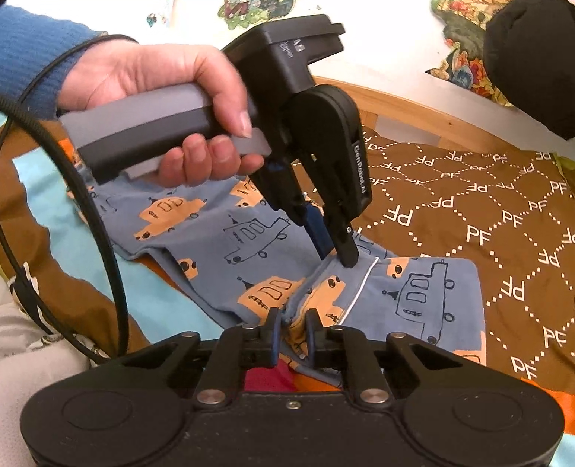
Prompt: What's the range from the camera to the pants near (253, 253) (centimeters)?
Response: 23.7 centimeters or so.

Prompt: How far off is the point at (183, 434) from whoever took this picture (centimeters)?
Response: Around 4.0 centimeters.

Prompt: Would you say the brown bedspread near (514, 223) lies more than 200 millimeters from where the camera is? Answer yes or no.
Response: Yes

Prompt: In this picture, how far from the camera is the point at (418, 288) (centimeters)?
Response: I'd say 20.4 centimeters.

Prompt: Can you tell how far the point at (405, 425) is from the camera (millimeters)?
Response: Maybe 42 millimeters.

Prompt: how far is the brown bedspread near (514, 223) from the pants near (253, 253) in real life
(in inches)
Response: ~12.3 inches

